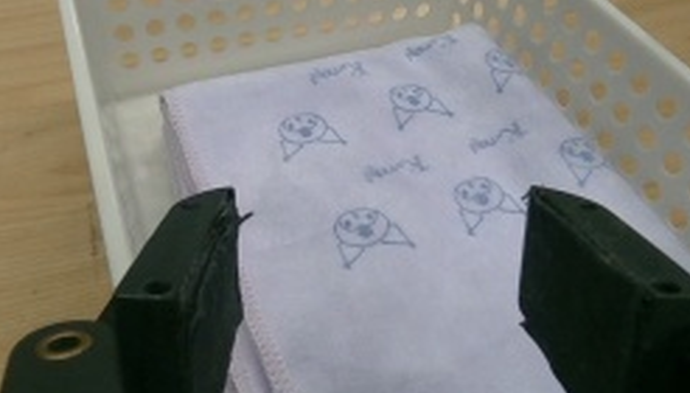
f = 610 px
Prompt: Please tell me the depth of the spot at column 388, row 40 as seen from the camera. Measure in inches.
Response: Somewhere near 13.8 in.

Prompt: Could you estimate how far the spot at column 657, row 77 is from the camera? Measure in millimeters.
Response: The spot at column 657, row 77 sits about 235 mm away.

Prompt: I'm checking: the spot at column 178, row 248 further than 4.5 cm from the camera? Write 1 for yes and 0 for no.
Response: 1

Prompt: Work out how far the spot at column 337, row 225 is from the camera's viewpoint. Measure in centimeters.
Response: About 22.9 cm from the camera.

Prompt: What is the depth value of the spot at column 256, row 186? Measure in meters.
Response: Estimated at 0.239 m.

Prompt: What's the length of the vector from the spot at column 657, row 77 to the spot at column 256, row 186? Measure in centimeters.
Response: Somewhere around 15.8 cm.

